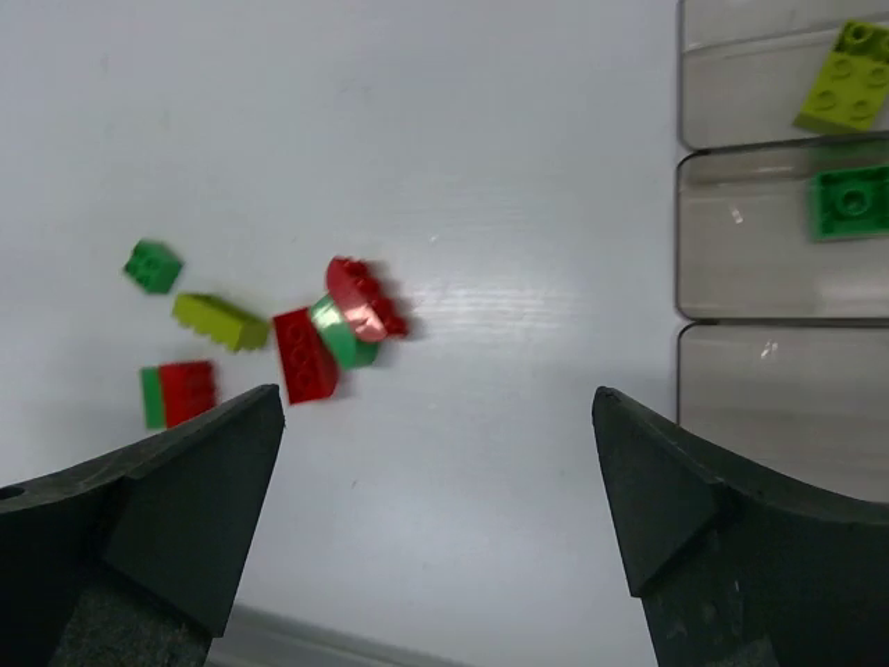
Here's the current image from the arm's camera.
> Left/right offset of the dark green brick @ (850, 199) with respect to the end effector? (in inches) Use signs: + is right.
7.9
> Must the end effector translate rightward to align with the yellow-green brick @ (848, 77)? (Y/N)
Y.
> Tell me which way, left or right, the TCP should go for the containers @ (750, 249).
right
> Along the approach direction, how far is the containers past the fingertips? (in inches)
5.7
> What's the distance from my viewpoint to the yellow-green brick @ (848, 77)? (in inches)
10.3
